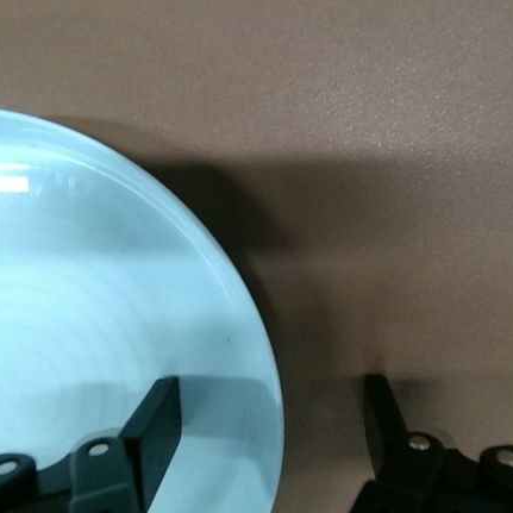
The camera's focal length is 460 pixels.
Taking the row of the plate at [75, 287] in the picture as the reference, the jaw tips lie below it.
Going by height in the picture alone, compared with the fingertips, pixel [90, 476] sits lower.
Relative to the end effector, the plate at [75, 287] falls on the left.
